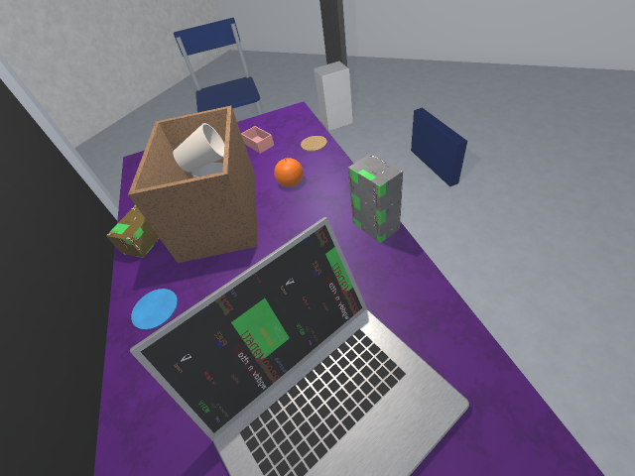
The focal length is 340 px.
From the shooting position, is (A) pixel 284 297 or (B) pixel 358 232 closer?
(A) pixel 284 297

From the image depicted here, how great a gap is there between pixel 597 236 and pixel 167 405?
2042 millimetres

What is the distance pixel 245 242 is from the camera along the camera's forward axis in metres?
0.80

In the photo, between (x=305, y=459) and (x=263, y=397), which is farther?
(x=263, y=397)

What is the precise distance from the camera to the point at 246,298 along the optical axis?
51.4cm

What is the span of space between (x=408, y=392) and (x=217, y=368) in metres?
0.30

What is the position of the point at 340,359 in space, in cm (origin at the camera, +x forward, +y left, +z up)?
(59.1, -4.1, -21.4)

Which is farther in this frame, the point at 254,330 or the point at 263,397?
the point at 263,397

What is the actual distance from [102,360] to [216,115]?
757mm

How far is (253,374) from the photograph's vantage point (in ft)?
1.80

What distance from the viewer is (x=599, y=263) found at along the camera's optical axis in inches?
62.94

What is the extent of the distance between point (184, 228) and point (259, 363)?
0.36 metres

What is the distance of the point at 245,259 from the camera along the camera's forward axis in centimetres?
79.8

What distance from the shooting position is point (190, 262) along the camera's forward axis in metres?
0.82

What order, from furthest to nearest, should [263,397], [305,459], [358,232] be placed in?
[358,232] > [263,397] > [305,459]

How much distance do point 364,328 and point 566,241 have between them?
1608mm

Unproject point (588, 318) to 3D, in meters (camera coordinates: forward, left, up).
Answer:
(1.431, -1.158, -0.345)

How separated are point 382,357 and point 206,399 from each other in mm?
293

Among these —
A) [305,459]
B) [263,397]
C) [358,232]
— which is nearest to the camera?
[305,459]

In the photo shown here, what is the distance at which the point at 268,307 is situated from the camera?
53.7 cm

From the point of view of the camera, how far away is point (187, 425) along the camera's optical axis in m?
0.56

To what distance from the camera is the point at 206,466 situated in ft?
1.71

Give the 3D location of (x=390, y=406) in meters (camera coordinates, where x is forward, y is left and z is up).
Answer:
(0.530, -0.115, -0.266)
